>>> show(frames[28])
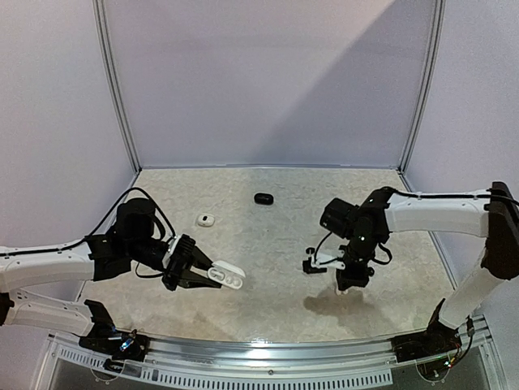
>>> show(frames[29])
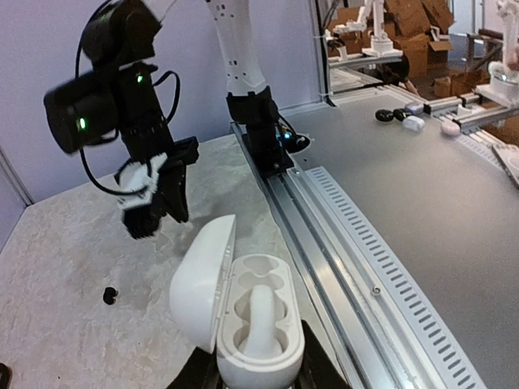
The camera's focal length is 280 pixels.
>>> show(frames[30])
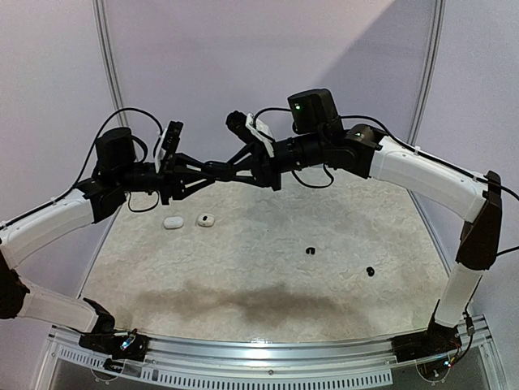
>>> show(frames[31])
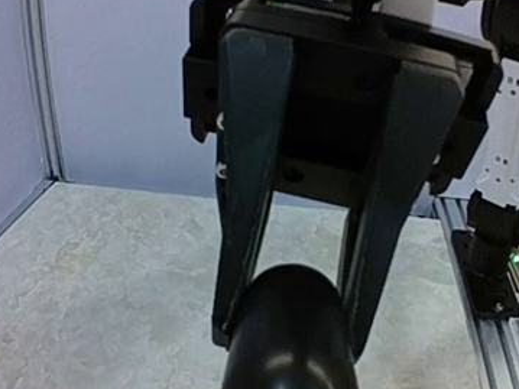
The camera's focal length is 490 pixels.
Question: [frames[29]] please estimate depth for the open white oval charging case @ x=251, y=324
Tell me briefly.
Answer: Roughly 7 centimetres from the viewpoint.

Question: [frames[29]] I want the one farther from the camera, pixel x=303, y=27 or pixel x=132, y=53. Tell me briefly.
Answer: pixel x=303, y=27

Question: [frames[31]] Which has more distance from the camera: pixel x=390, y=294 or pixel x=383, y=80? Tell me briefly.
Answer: That's pixel x=390, y=294.

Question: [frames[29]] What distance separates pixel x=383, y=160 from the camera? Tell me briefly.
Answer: Depth: 50 centimetres.

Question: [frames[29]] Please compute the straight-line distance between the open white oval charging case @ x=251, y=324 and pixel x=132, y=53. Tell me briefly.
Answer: roughly 27 centimetres

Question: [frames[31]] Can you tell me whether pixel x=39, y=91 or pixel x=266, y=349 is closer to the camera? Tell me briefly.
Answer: Pixel x=266, y=349 is closer to the camera.

